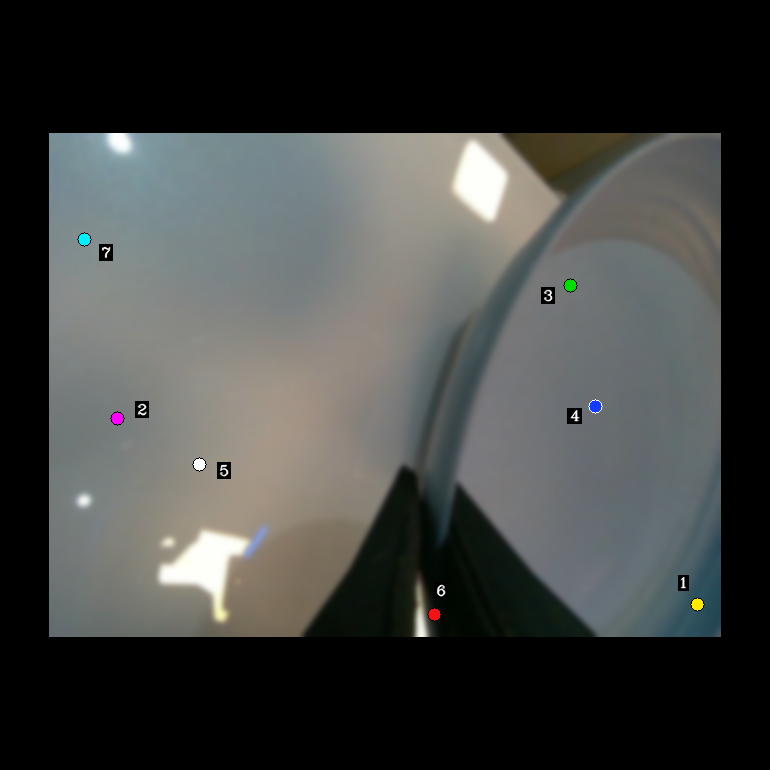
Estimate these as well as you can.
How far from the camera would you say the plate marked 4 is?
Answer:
144 mm
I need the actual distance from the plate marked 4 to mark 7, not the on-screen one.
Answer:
351 mm
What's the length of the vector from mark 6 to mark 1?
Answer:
157 mm
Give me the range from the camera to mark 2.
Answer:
311 mm
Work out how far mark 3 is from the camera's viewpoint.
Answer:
126 mm
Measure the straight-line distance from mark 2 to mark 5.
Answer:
69 mm
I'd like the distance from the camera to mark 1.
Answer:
174 mm
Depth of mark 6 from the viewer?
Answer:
84 mm
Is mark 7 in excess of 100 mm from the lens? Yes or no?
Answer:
yes
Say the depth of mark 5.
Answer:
339 mm
